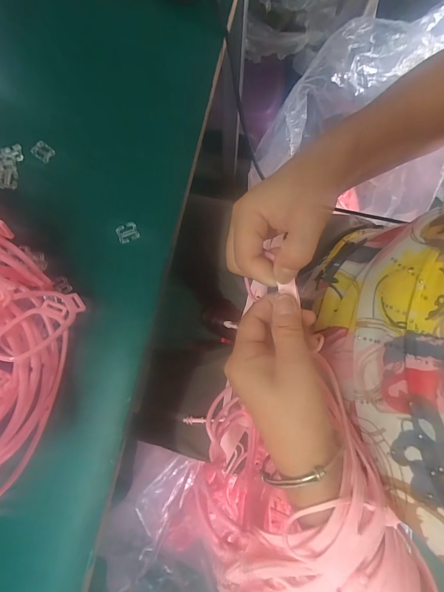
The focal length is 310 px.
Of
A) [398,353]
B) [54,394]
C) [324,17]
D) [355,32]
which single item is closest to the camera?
[398,353]

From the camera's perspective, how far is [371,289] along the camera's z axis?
0.264 meters

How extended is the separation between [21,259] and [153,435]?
0.298 m

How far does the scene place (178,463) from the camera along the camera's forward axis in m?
0.467

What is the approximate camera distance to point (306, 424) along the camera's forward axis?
19.0cm

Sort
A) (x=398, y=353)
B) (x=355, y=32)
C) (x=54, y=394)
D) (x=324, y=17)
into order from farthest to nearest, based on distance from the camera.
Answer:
(x=324, y=17)
(x=355, y=32)
(x=54, y=394)
(x=398, y=353)

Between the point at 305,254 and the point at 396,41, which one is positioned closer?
the point at 305,254

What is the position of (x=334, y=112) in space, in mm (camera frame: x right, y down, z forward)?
(196, -319, 534)

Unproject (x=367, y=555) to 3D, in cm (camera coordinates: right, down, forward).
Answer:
(8.7, 15.4, 18.2)

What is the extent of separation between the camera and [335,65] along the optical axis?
0.455 metres

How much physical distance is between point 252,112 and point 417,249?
781 millimetres

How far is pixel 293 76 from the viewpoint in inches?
28.70

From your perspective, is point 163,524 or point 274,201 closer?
point 274,201

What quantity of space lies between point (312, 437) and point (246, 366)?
5.8 cm

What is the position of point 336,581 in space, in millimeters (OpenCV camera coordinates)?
(68, 168, 181)

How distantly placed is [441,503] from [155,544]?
0.410 m

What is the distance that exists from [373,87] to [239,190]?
518mm

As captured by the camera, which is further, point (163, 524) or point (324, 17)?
point (324, 17)

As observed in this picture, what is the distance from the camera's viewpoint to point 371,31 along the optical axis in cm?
44.7

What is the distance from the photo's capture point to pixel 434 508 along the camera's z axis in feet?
0.637

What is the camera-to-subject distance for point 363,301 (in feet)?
0.882

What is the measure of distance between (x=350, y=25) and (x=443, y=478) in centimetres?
55.6

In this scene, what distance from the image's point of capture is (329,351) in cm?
30.3
